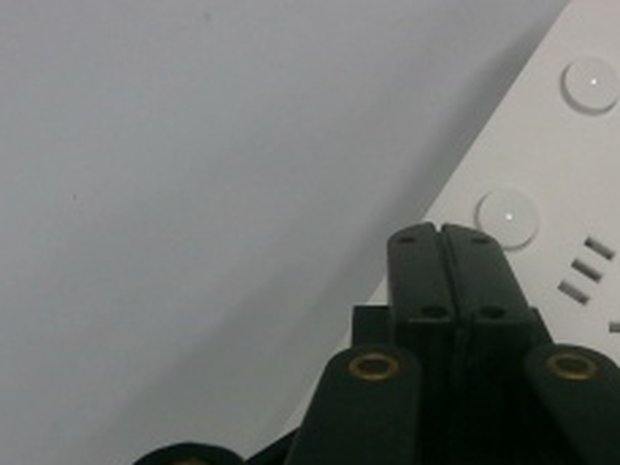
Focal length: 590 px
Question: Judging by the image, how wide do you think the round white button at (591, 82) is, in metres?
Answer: Something like 0.015 m.

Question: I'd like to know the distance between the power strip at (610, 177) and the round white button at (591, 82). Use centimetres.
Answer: About 2.5 cm apart.

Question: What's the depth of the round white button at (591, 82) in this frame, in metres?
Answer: Its depth is about 0.147 m.

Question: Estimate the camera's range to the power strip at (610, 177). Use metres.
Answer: Close to 0.145 m.

